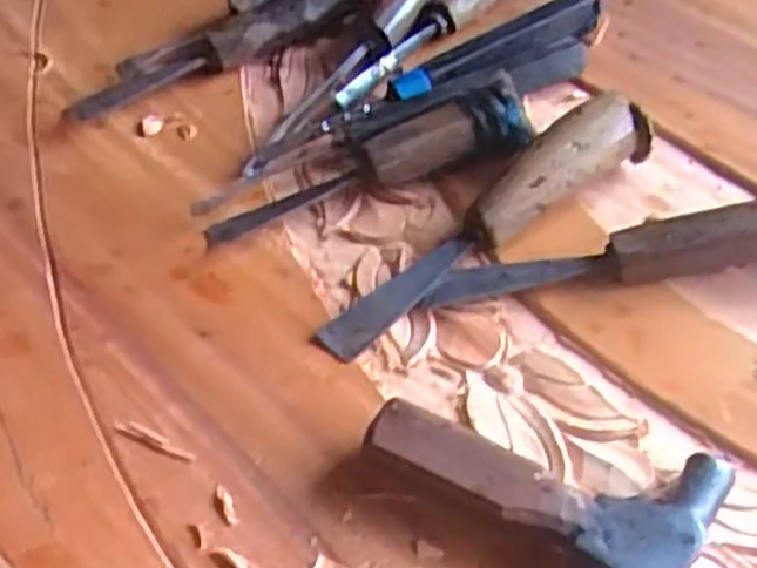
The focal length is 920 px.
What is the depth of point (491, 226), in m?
0.464
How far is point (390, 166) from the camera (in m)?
0.489
